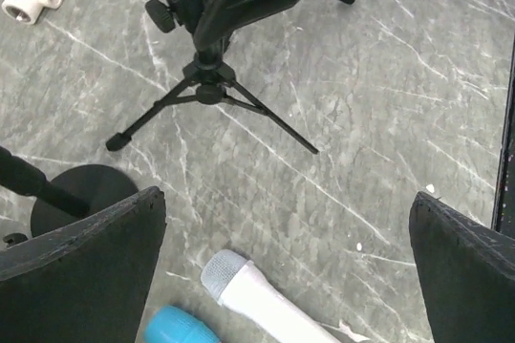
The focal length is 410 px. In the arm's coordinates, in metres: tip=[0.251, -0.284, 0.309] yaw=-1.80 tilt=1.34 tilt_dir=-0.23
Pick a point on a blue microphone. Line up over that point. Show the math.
Blue microphone: pixel (182, 342)
Where the gripper would land: (293, 294)
Gap right in the image ≈ -0.094 m
Gap up in the image ≈ -0.047 m
Image right, in the arm's axes = (cos(yaw), sin(yaw)) = (cos(-1.80), sin(-1.80)) = (-0.227, -0.974)
Image up, in the arm's axes = (-sin(yaw), cos(yaw)) = (0.974, -0.227)
Move = gap right * image right + gap up * image up = -0.094 * (-0.227, -0.974) + (-0.047) * (0.974, -0.227) = (-0.024, 0.102) m
Goal = tip + move = (0.251, -0.284) + (-0.024, 0.102) = (0.227, -0.182) m
Length of the move = sqrt((-0.024)^2 + 0.102^2) = 0.105 m
Lined up to begin with (within 0.02 m)? 0.105 >= 0.02, so no
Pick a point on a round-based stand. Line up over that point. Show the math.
Round-based stand: pixel (96, 182)
Where the gripper would land: (293, 294)
Gap right in the image ≈ -0.214 m
Gap up in the image ≈ 0.106 m
Image right, in the arm's axes = (cos(yaw), sin(yaw)) = (cos(-1.80), sin(-1.80)) = (-0.227, -0.974)
Image up, in the arm's axes = (-sin(yaw), cos(yaw)) = (0.974, -0.227)
Move = gap right * image right + gap up * image up = -0.214 * (-0.227, -0.974) + 0.106 * (0.974, -0.227) = (0.152, 0.184) m
Goal = tip + move = (0.251, -0.284) + (0.152, 0.184) = (0.403, -0.100) m
Length of the move = sqrt(0.152^2 + 0.184^2) = 0.239 m
Lined up to begin with (within 0.02 m)? 0.239 >= 0.02, so no
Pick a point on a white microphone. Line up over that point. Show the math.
White microphone: pixel (236, 285)
Where the gripper would land: (293, 294)
Gap right in the image ≈ -0.051 m
Gap up in the image ≈ 0.002 m
Image right, in the arm's axes = (cos(yaw), sin(yaw)) = (cos(-1.80), sin(-1.80)) = (-0.227, -0.974)
Image up, in the arm's axes = (-sin(yaw), cos(yaw)) = (0.974, -0.227)
Move = gap right * image right + gap up * image up = -0.051 * (-0.227, -0.974) + 0.002 * (0.974, -0.227) = (0.014, 0.049) m
Goal = tip + move = (0.251, -0.284) + (0.014, 0.049) = (0.265, -0.235) m
Length of the move = sqrt(0.014^2 + 0.049^2) = 0.051 m
Lined up to begin with (within 0.02 m)? 0.051 >= 0.02, so no
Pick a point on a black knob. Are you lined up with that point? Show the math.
Black knob: pixel (158, 10)
Where the gripper would land: (293, 294)
Gap right in the image ≈ -0.087 m
Gap up in the image ≈ 0.139 m
Image right, in the arm's axes = (cos(yaw), sin(yaw)) = (cos(-1.80), sin(-1.80)) = (-0.227, -0.974)
Image up, in the arm's axes = (-sin(yaw), cos(yaw)) = (0.974, -0.227)
Move = gap right * image right + gap up * image up = -0.087 * (-0.227, -0.974) + 0.139 * (0.974, -0.227) = (0.155, 0.053) m
Goal = tip + move = (0.251, -0.284) + (0.155, 0.053) = (0.406, -0.231) m
Length of the move = sqrt(0.155^2 + 0.053^2) = 0.164 m
Lined up (within 0.02 m)? 0.164 >= 0.02, so no
